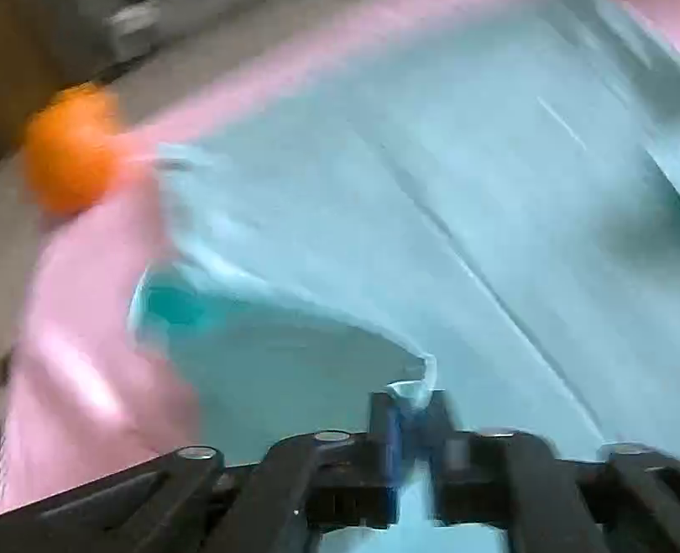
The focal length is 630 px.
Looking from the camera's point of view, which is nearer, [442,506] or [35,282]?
[442,506]

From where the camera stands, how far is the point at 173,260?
0.408 meters

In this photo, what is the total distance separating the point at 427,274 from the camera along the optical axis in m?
0.308

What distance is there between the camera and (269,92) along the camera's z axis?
55.1cm

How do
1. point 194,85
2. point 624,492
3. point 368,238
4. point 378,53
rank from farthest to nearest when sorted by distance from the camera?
1. point 194,85
2. point 378,53
3. point 368,238
4. point 624,492

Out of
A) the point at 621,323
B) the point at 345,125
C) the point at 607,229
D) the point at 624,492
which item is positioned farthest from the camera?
the point at 345,125

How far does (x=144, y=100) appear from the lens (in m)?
1.939

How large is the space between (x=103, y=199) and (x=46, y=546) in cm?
50.9

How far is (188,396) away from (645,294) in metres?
0.228

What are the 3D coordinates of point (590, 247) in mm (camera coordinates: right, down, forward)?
(117, -13, 277)

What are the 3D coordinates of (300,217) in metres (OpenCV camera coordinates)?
(-0.025, -0.036, 0.386)

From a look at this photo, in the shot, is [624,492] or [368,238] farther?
[368,238]

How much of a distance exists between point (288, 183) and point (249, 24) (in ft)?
6.125

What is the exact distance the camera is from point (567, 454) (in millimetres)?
211

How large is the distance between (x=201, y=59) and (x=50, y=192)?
5.377 ft

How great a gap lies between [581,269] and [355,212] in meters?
0.144

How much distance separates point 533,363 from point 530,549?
0.618 ft

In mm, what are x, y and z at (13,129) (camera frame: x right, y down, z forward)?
(-1251, -538, 2097)

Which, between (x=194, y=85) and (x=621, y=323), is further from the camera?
(x=194, y=85)

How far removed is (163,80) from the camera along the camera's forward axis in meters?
2.008

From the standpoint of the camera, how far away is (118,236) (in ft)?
1.551

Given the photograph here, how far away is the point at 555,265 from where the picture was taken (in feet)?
0.913

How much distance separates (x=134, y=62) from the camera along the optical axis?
2.208m
